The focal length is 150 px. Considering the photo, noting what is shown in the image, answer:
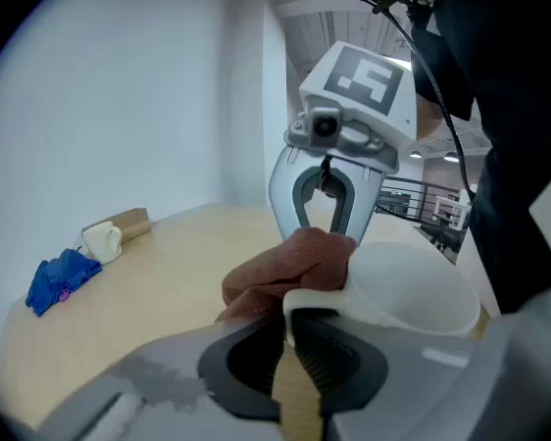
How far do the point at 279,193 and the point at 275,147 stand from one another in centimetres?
99.1

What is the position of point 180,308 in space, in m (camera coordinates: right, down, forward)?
(-0.128, 0.114, 0.159)

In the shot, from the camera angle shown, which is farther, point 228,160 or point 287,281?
point 228,160

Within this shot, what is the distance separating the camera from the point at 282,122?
101.5 cm

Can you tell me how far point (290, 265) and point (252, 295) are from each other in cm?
3.2

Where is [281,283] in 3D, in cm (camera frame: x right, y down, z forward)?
(0.4, 3.7, 8.2)

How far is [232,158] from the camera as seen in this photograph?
94.0cm

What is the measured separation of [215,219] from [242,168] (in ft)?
1.794

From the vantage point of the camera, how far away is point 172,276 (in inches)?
8.61

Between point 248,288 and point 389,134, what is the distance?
0.524ft

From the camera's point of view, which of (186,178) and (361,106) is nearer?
(361,106)

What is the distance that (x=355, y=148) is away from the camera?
108 millimetres

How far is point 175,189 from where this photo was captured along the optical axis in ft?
2.023

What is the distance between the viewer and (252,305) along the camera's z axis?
0.273 feet

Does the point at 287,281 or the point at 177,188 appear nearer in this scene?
the point at 287,281

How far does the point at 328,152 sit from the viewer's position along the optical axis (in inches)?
4.55

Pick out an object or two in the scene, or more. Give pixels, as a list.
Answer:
- blue cloth [61, 275]
- small white mug [103, 241]

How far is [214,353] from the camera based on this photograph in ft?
0.152
